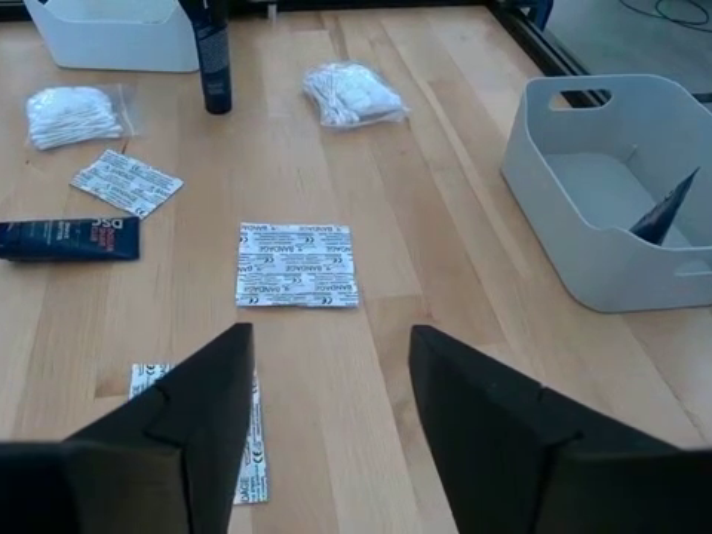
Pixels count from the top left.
Operator: Fingertips: closer than 0.16 m to the small dark tube near (64, 239)? Write 1 for yes and 0 for no.
Robot: 0
